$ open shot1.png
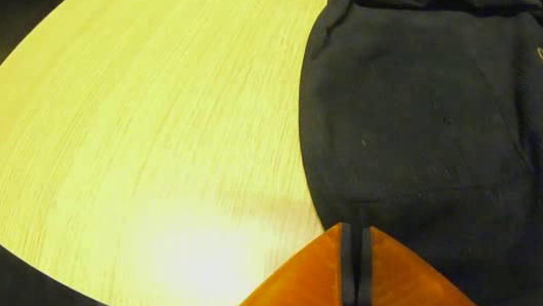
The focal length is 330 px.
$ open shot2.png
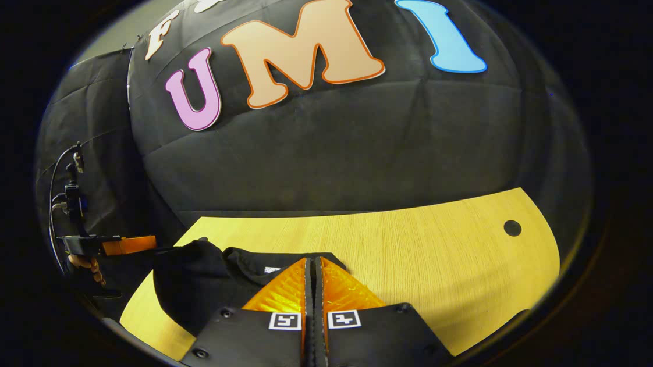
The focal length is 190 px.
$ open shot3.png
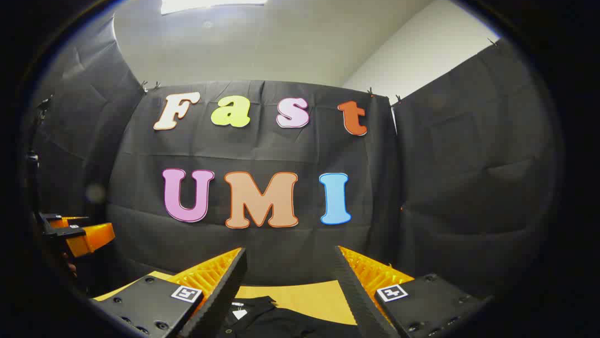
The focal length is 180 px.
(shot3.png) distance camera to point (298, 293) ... 57.4 cm.
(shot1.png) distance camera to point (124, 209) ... 15.2 cm.
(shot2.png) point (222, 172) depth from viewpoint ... 57.7 cm.
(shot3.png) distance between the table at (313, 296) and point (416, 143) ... 129.0 cm.
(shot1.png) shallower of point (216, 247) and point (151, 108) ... Point (216, 247).
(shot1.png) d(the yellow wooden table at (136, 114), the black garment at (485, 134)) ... 20.7 cm.
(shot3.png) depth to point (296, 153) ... 98.0 cm.
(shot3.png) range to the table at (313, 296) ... 54.9 cm.
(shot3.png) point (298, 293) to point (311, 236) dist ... 32.8 cm.
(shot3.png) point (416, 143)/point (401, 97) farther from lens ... Point (401, 97).
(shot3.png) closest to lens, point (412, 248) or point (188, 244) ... Point (188, 244).
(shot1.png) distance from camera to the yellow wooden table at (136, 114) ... 18.2 cm.
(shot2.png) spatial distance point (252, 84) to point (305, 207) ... 42.6 cm.
